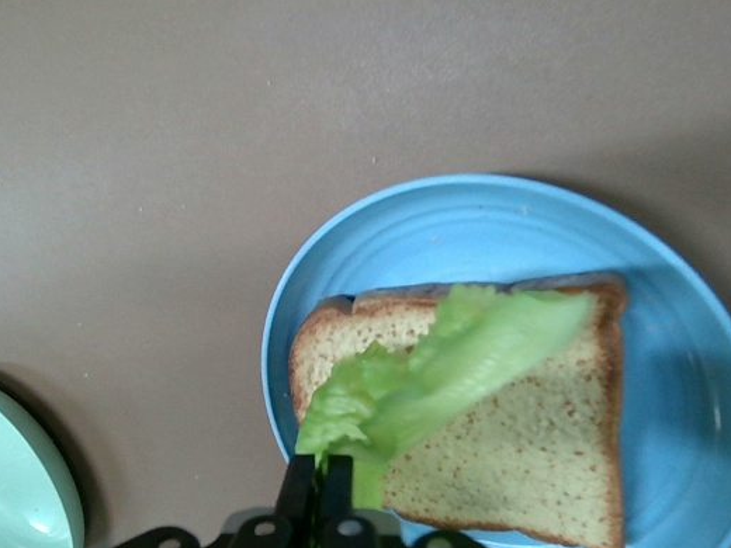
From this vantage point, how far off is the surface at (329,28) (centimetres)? Maybe 22.3 cm.
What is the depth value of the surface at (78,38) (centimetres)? Roughly 27.8 cm from the viewpoint.
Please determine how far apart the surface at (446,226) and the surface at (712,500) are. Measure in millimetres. Approximately 138 mm.
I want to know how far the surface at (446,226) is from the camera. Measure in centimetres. Roughly 21.5 cm.
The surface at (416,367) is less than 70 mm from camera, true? No.
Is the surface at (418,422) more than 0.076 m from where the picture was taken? Yes.
